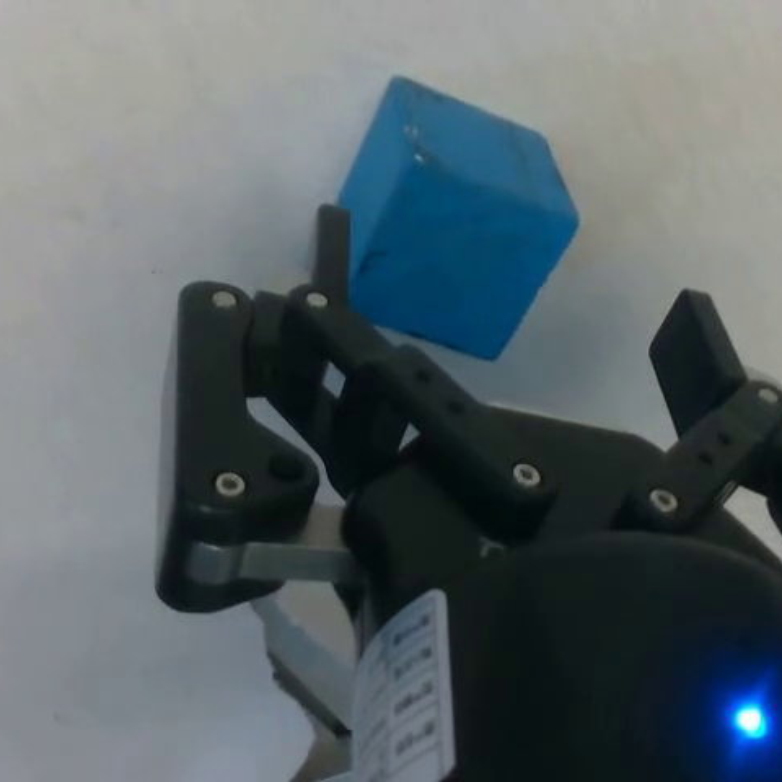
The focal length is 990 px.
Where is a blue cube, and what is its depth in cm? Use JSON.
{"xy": [456, 196], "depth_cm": 24.0}
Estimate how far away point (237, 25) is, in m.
0.261
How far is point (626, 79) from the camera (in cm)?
27.9
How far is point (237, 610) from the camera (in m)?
0.419
